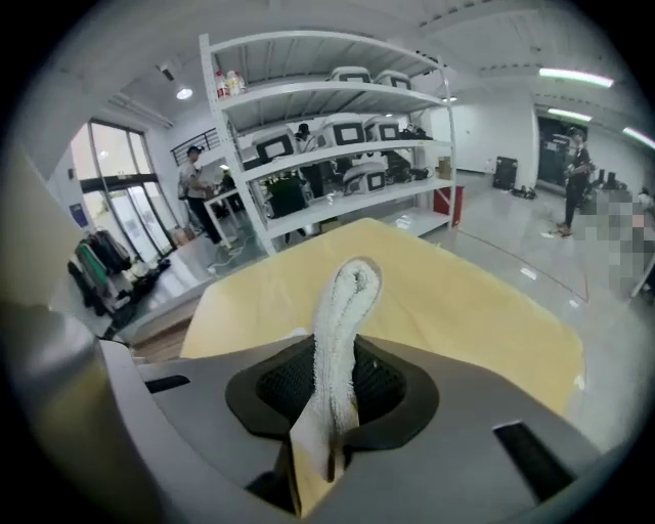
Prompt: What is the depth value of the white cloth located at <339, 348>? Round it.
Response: Looks like 9 cm.

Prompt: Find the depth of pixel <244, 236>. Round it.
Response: About 224 cm.

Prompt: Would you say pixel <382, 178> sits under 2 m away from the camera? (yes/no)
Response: Yes.

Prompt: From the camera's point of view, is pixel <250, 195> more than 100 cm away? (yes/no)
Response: No.

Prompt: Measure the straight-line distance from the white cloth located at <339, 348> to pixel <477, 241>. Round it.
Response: roughly 208 cm

